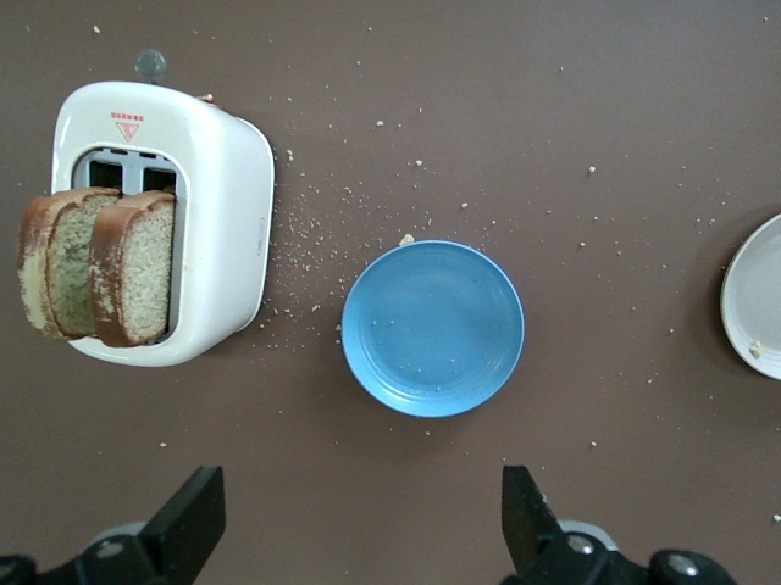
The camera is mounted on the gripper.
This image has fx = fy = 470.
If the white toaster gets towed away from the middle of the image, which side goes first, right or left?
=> Left.
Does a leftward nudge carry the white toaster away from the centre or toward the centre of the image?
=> Away from the centre.
